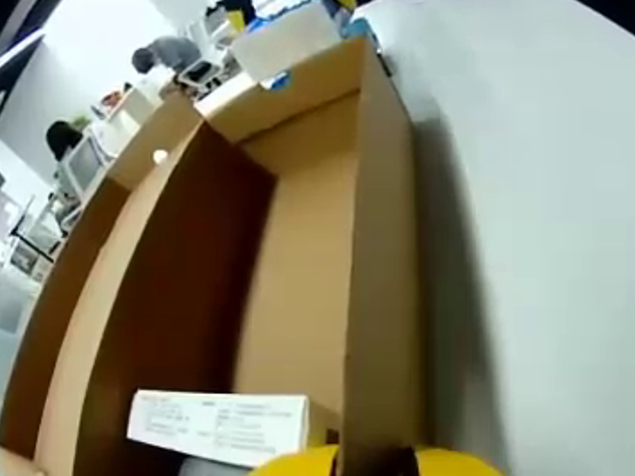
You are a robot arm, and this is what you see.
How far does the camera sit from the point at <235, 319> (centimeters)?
26.7 centimeters
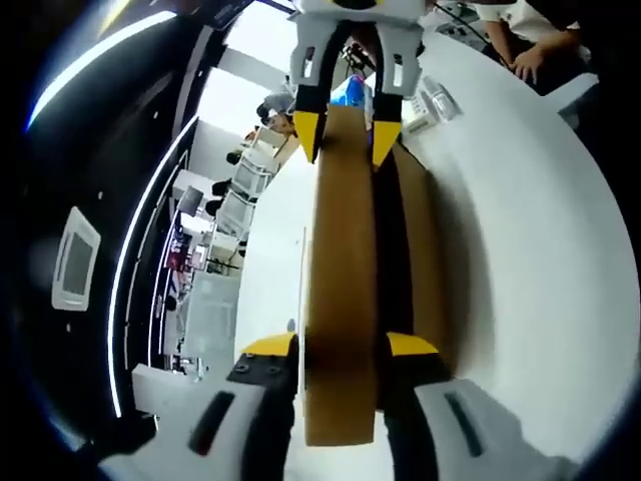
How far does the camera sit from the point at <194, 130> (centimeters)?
360.2 centimeters
